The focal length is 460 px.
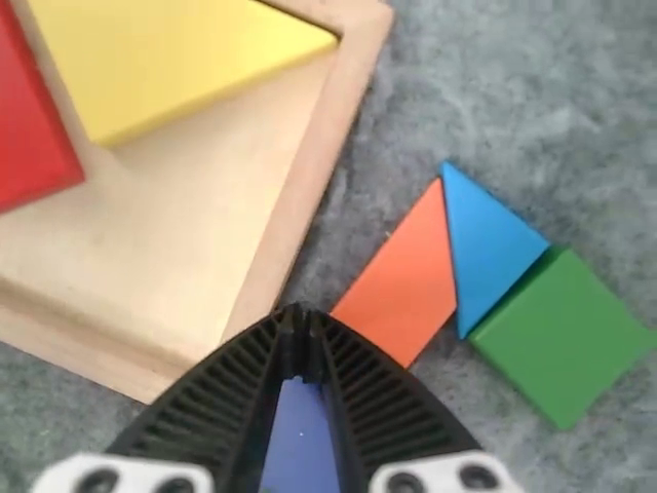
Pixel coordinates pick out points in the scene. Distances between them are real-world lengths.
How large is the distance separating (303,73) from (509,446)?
120 millimetres

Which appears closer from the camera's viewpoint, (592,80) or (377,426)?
(377,426)

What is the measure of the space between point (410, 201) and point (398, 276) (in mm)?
21

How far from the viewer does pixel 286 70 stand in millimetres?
120

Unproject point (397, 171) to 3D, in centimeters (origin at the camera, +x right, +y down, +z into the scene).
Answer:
(1.6, -2.1, 12.7)

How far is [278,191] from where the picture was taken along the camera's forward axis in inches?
5.03

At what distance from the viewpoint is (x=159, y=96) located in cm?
11.8

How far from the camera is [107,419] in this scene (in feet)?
0.461

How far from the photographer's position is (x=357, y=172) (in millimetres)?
127

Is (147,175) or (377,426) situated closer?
(377,426)

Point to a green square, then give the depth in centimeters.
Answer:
[559, 334], 12.1 centimeters

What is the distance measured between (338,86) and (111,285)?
8.5 cm

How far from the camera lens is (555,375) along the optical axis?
0.401 ft

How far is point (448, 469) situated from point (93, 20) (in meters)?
0.129

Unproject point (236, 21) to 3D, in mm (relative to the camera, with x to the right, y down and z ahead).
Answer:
(-25, -56, 115)

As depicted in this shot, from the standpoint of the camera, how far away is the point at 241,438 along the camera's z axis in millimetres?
82

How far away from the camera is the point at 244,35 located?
4.53 inches

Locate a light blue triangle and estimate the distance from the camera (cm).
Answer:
(487, 247), 12.0 cm
